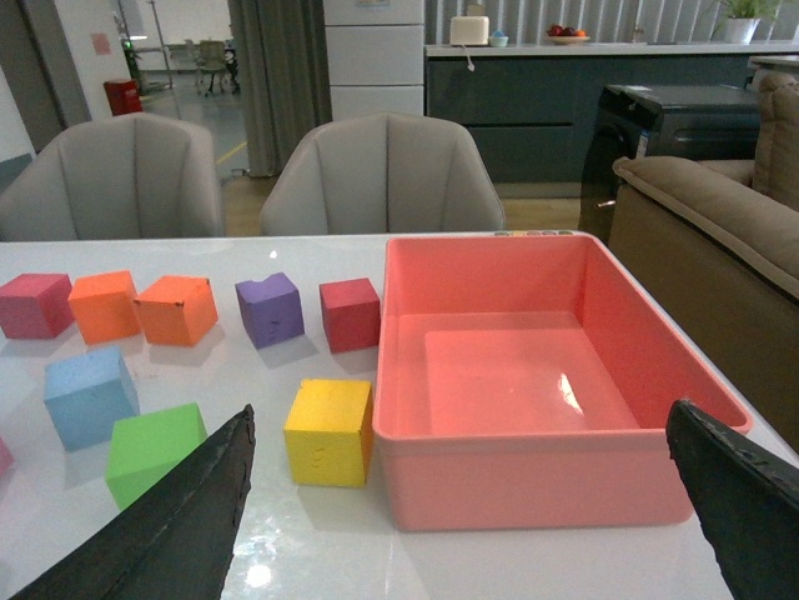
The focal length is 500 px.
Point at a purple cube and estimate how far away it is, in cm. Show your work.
Location: (270, 306)
Endpoints: (264, 280), (279, 342)
Span in the image = √((279 − 264)² + (342 − 280)²) = 64 px
Real span ≈ 7.4 cm
Distance from the camera = focal length × real span / span in the image = 500 × 7.4 / 64 = 57.8 cm
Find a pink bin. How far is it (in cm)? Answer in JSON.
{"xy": [533, 374], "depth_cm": 52.4}
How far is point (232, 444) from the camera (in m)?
0.088
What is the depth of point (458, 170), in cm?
98.9
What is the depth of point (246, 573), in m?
0.346
